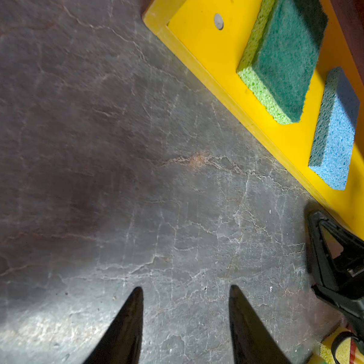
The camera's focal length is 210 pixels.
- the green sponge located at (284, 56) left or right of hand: Right.
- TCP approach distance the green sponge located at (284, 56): 13 cm.
